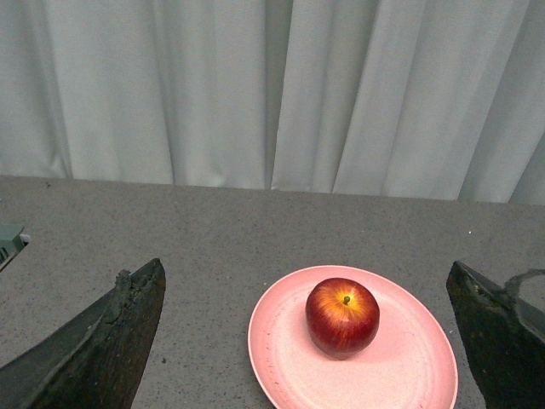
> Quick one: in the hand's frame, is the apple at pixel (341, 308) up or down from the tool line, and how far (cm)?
down 20.1 centimeters
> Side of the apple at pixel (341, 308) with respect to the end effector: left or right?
right
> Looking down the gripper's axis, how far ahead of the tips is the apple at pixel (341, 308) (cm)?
17.8 centimeters
